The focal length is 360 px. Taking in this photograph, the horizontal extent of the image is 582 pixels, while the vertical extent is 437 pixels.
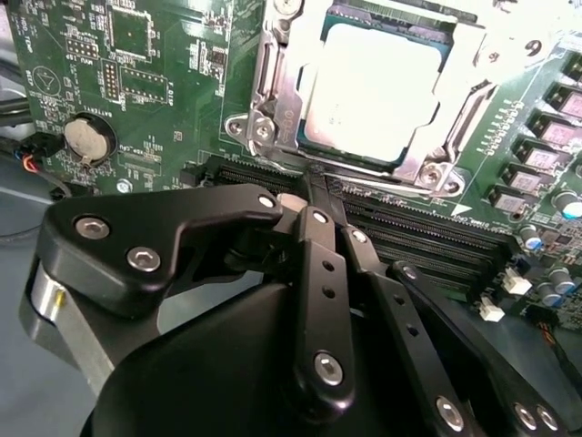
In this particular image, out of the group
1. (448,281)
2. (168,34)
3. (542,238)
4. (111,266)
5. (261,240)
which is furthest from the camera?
(448,281)

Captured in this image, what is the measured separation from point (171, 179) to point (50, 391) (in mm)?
96

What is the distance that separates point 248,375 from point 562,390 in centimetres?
16.6

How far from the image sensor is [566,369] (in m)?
0.161

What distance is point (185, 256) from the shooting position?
0.091 metres

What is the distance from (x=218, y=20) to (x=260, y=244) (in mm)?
83

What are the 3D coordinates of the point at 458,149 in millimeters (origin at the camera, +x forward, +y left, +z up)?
(137, -65, 26)

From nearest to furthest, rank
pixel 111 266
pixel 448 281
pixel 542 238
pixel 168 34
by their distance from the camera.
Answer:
1. pixel 111 266
2. pixel 168 34
3. pixel 542 238
4. pixel 448 281

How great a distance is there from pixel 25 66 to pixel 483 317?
0.233 meters

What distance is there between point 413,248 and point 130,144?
0.461ft

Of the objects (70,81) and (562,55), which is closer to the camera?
(562,55)

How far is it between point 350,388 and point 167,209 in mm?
56

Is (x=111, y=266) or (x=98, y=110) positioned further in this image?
(x=98, y=110)

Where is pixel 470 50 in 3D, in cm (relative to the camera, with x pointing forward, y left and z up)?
(11.6, -5.9, 5.4)

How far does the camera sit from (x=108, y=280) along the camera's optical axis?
6.5cm

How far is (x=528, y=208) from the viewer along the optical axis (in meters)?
0.151

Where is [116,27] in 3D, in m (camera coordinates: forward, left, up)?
(0.136, 0.066, 0.072)

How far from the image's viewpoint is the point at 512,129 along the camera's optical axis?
133 millimetres

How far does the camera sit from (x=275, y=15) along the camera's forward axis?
4.71 inches

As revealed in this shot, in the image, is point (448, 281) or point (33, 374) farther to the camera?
point (448, 281)

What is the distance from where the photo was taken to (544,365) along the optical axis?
0.550 ft

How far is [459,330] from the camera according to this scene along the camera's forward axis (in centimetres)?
9.6

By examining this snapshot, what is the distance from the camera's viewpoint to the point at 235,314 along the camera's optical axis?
7.5cm
